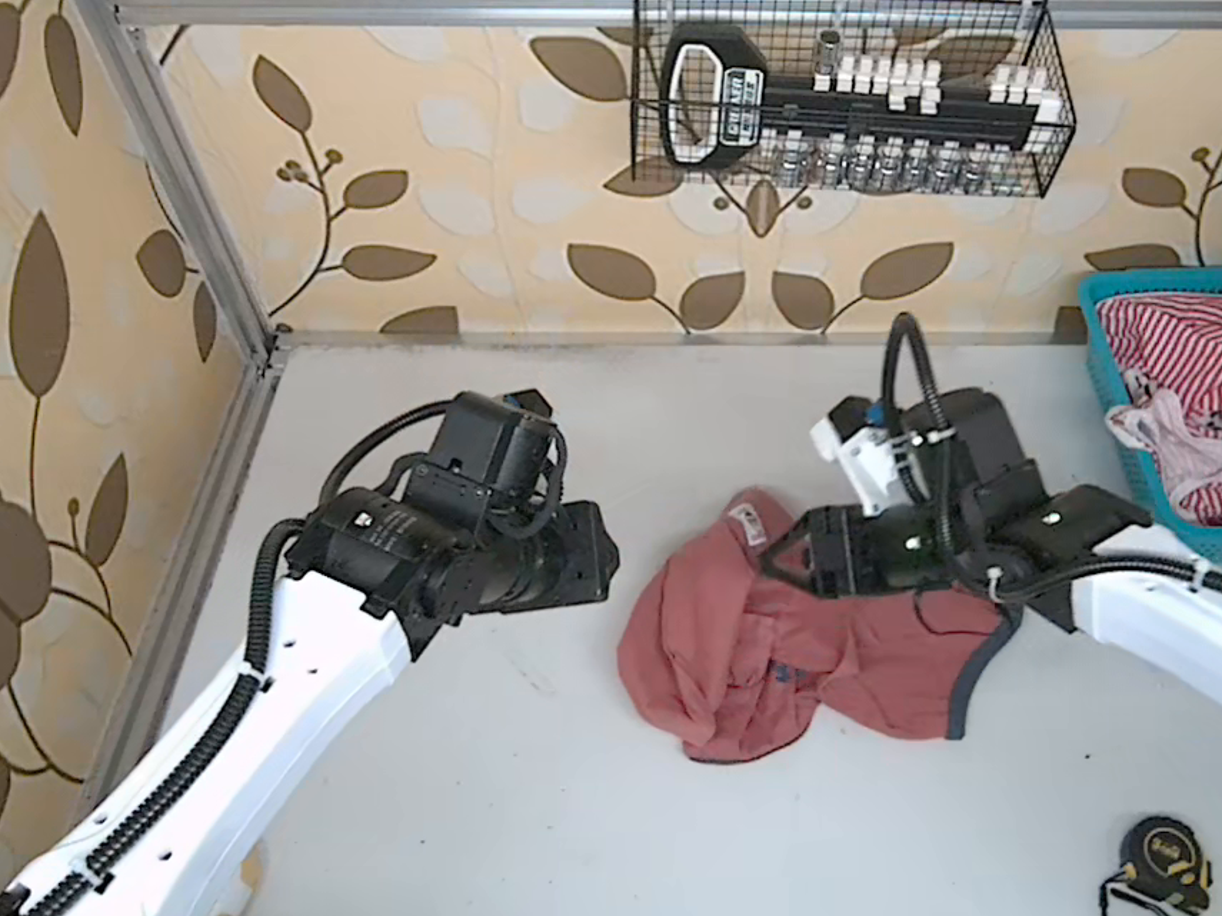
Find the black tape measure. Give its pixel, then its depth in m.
(1131, 889), 0.835 m
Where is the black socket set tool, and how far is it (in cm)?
(851, 122), 85.5 cm
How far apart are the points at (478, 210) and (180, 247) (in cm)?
31.7
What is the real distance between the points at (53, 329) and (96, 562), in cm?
21.2
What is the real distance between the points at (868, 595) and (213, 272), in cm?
84.2
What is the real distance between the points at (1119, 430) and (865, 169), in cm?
35.1
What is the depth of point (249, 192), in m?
1.11
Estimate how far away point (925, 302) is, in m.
1.23
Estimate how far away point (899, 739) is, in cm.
92.0
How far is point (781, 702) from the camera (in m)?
0.93
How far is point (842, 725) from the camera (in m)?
0.93
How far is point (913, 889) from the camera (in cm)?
84.4
